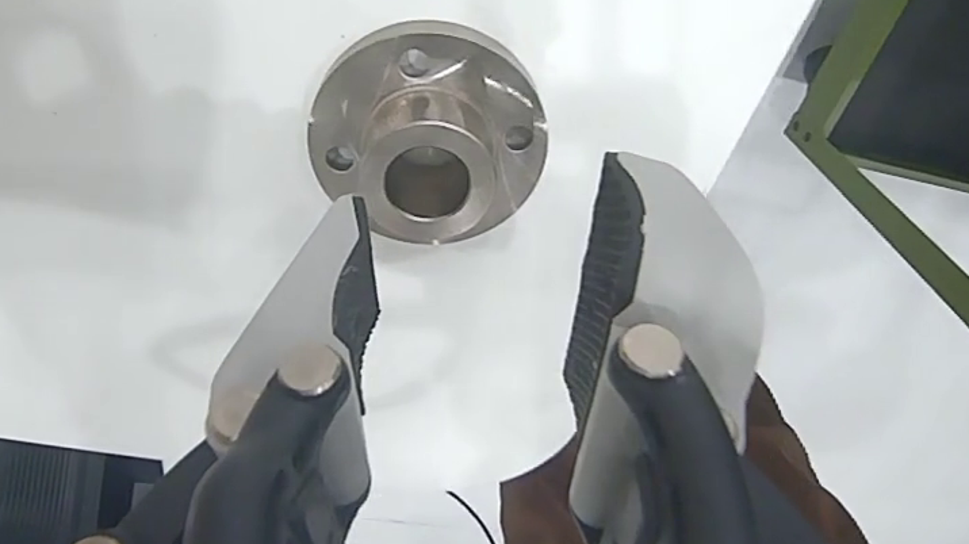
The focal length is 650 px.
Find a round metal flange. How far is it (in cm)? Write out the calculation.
Pixel: (428, 150)
Edge pixels: (309, 131), (544, 131)
Size in pixels = 544 − 309 = 235 px
True size ≈ 5.5 cm
Distance = focal length × true size / size in pixels = 650 × 5.5 / 235 = 15.2 cm
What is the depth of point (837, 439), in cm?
127.3
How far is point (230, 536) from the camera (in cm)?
6.7
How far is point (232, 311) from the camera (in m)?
0.187
